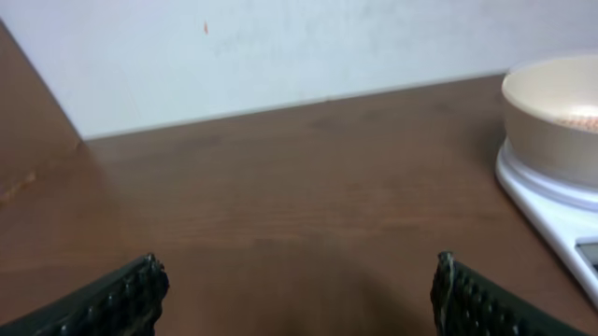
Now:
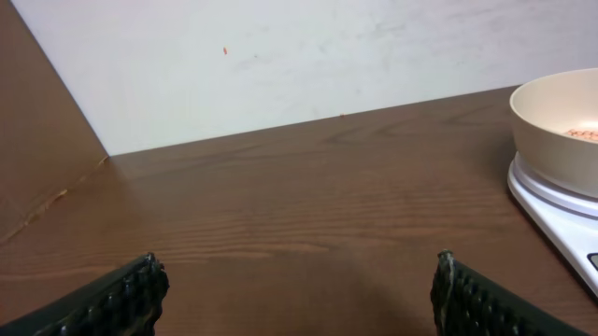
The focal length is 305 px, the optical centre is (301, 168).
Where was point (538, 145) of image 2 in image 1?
[530, 132]
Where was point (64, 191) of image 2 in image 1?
[32, 178]
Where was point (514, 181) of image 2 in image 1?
[502, 169]
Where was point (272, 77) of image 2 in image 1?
[256, 58]
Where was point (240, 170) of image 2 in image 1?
[222, 155]
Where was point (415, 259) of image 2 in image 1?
[402, 248]
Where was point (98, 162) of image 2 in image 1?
[70, 147]
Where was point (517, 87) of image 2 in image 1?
[504, 73]
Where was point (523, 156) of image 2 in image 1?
[513, 143]
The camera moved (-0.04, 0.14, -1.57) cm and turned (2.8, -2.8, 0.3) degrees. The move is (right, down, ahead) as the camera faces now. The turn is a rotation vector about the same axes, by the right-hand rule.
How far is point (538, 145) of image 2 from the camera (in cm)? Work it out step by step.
Same point in image 1: (530, 132)
Lens distortion: small
Without the rotation = (530, 132) rotated by (-2.8, 2.8, -0.3) degrees = (553, 145)
Parallax in x = 553 - 538 = 15 px
Pixels from centre = 553 - 301 = 252 px
Depth = (focal length · move right - pixels from centre · move ahead) / parallax = (305 · (-0.04) - 252 · (-1.57)) / 15 = (-12.2 - (-395.64)) / 15 = 383.44 / 15 = 25.6 cm
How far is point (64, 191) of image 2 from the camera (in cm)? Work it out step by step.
Same point in image 1: (32, 178)
Lens distortion: small
Without the rotation = (32, 178) rotated by (-2.8, 2.8, -0.3) degrees = (57, 194)
Parallax in x = 57 - 64 = -7 px, too small to triangulate
Depth by eye ≈ 58.4 cm
